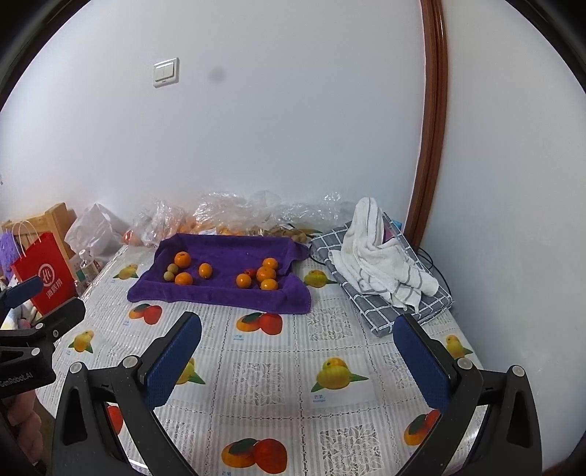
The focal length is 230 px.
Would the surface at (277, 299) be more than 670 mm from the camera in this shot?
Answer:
nope
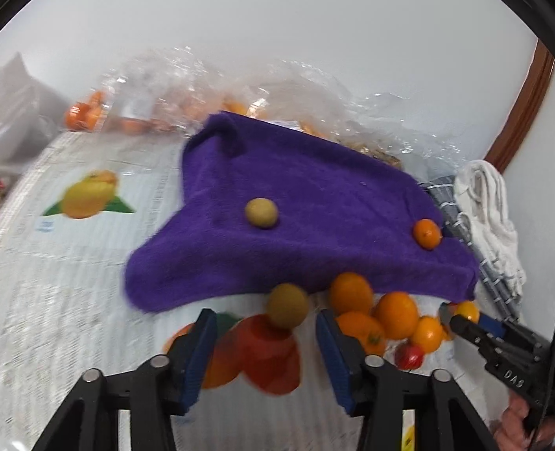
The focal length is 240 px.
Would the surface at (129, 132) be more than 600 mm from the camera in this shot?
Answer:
nope
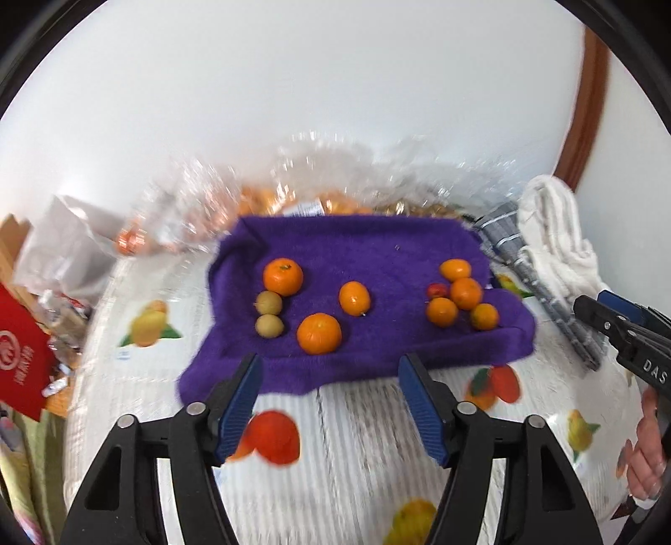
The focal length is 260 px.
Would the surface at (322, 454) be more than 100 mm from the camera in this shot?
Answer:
yep
